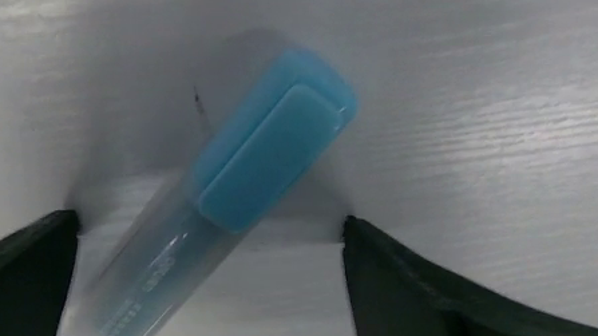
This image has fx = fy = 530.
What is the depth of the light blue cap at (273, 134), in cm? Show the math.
Real size ~ 4.7 cm
Endpoints: (203, 215), (332, 68)
Apparent size = sqrt((332 - 203)**2 + (215 - 68)**2) = 196 px
Depth = focal length * real size / apparent size = 530 * 4.7 / 196 = 12.7 cm
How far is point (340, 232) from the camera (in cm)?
15.0
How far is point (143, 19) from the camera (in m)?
0.124
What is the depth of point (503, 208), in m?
0.146
